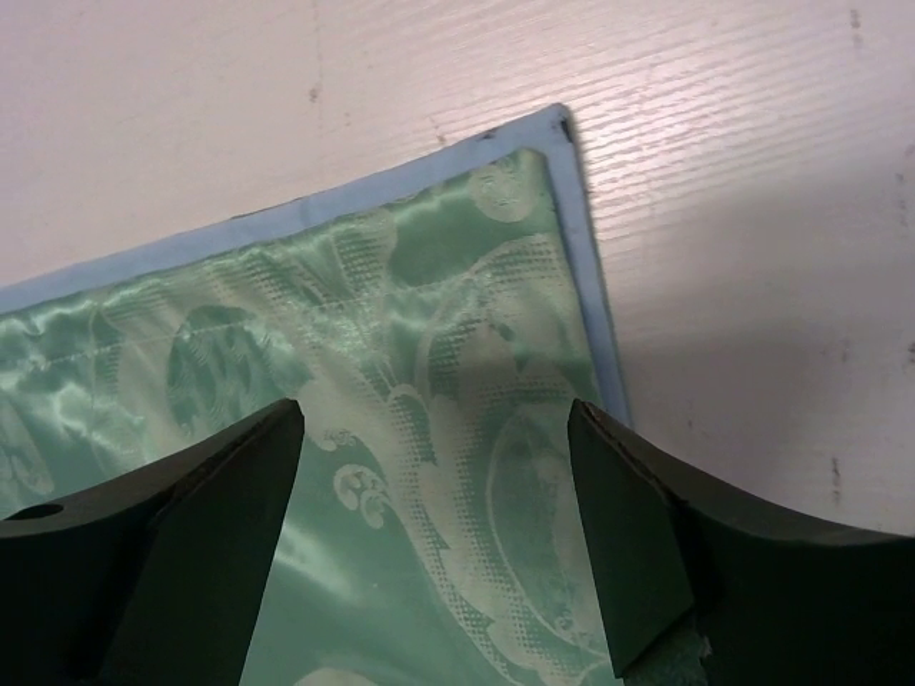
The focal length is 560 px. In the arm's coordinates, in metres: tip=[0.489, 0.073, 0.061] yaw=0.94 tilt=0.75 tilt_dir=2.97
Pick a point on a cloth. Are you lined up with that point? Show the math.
Cloth: pixel (415, 370)
Spot straight below the gripper: (487, 375)
Gap right in the picture ≈ -0.027 m
Gap up in the picture ≈ -0.001 m
Picture right, in the arm's axes = (cos(yaw), sin(yaw)) = (cos(0.94), sin(0.94)) = (0.590, 0.808)
Picture up, in the arm's axes = (-sin(yaw), cos(yaw)) = (-0.808, 0.590)
Move = gap right * picture right + gap up * picture up = -0.027 * (0.590, 0.808) + (-0.001) * (-0.808, 0.590) = (-0.015, -0.022) m
New position = tip + move = (0.489, 0.073) + (-0.015, -0.022) = (0.474, 0.051) m
Length of the move = sqrt((-0.015)^2 + (-0.022)^2) = 0.027 m
Lined up (within 0.02 m)? 0.027 >= 0.02, so no
